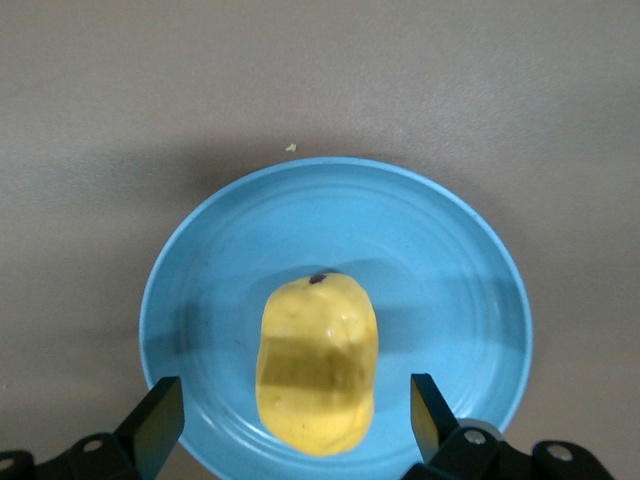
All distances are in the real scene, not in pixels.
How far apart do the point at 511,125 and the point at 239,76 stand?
13.6 centimetres

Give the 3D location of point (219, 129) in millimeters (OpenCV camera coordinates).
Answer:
(-52, -57, 196)

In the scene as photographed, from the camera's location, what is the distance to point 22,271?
0.718 feet

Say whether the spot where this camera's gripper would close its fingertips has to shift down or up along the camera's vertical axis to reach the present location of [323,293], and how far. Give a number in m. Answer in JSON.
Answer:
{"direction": "up", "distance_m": 0.036}

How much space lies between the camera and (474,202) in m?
0.200

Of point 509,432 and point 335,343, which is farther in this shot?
point 509,432

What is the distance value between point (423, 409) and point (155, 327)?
14.3cm

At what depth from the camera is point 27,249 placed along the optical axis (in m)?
0.215

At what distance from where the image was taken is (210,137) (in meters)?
0.197

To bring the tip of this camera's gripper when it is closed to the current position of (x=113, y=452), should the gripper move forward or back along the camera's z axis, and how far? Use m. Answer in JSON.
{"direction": "back", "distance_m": 0.063}

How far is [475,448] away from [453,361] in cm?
11.5

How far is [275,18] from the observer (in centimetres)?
18.2

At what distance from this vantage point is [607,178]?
193 mm

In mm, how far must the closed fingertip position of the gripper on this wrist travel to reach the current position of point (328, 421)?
26

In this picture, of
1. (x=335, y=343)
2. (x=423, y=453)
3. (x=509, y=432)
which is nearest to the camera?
(x=423, y=453)

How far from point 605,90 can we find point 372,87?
111mm

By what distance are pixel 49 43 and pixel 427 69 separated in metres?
0.186

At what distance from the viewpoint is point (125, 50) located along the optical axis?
0.619 ft

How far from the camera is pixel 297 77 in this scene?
0.188 metres

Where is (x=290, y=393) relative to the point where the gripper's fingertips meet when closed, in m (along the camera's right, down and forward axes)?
(-0.004, 0.009, 0.010)

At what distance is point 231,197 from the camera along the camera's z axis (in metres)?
0.188

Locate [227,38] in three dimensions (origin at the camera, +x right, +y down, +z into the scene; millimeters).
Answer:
(-46, -98, 185)

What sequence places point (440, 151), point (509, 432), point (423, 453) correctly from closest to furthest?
point (423, 453) → point (440, 151) → point (509, 432)

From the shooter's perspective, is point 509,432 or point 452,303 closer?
point 452,303

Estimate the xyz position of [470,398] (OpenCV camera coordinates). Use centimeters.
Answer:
(8.0, 8.5, 20.7)

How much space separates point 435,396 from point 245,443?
14.6cm
